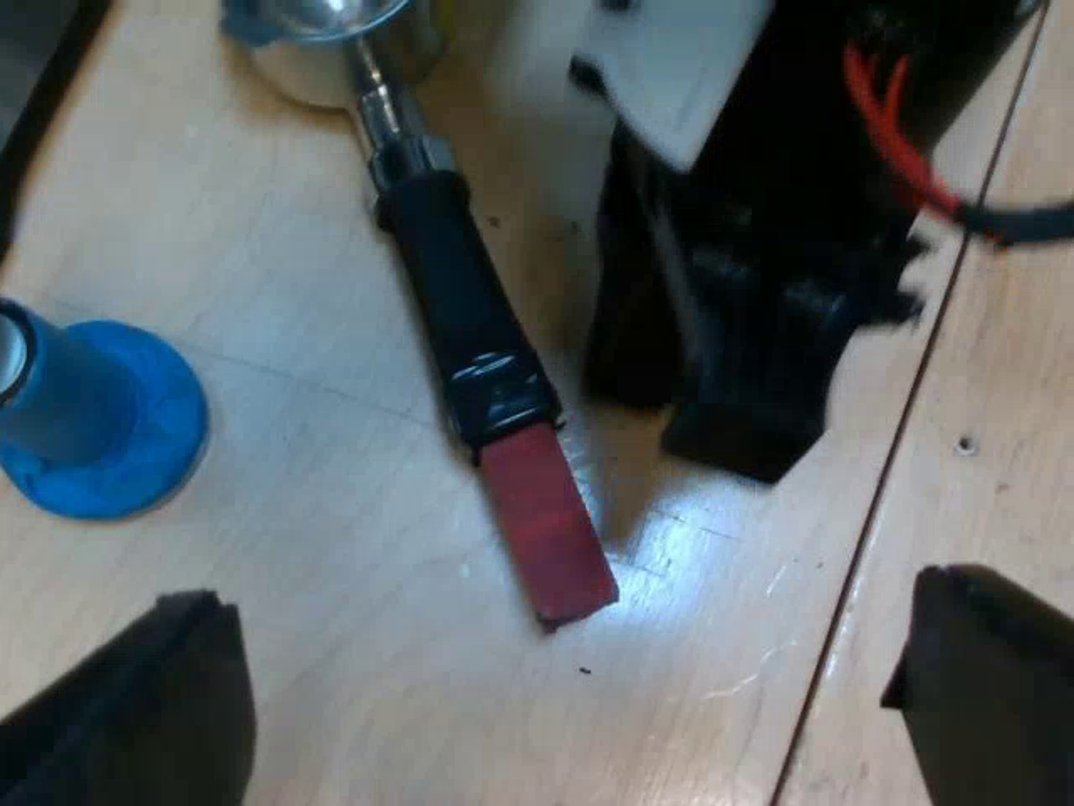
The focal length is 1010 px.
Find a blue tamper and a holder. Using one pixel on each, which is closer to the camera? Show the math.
Blue tamper: pixel (93, 412), depth ≈ 22.7 cm
Holder: pixel (395, 126), depth ≈ 26.9 cm
Compare the depths: 22.7 < 26.9
Answer: blue tamper
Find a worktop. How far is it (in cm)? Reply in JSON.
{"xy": [252, 252], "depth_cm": 27.9}
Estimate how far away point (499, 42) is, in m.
0.292
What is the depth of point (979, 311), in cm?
28.0
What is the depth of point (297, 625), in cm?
25.9
